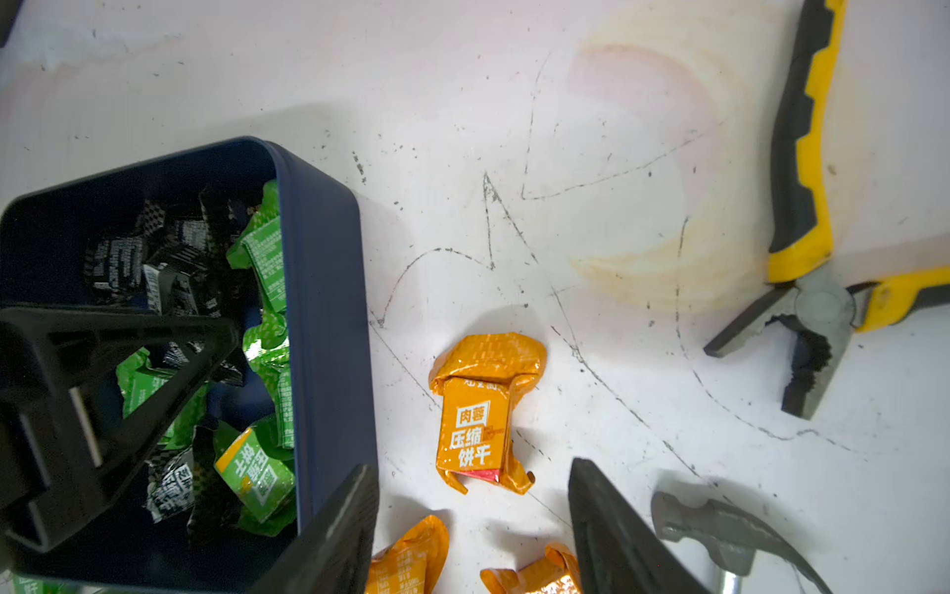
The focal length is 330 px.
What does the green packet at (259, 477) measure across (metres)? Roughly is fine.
Something like 0.03 m.
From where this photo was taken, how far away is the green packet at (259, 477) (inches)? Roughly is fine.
7 in from the camera.
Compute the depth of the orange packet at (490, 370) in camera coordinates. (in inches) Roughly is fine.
7 in from the camera.
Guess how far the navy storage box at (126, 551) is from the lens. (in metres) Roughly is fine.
Depth: 0.18 m.
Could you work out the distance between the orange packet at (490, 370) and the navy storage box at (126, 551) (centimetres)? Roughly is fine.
Estimated: 22 cm.
